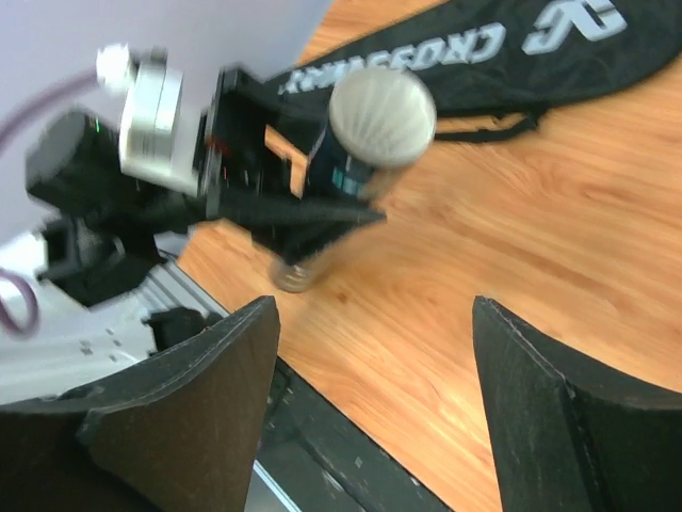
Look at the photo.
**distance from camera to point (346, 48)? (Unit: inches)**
approximately 29.1 in

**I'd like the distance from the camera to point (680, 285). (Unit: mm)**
approximately 400 mm

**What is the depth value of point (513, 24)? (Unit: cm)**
approximately 58.0 cm

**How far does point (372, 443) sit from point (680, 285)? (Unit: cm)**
approximately 35.7 cm

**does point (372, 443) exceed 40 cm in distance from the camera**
yes

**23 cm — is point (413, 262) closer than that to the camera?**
no

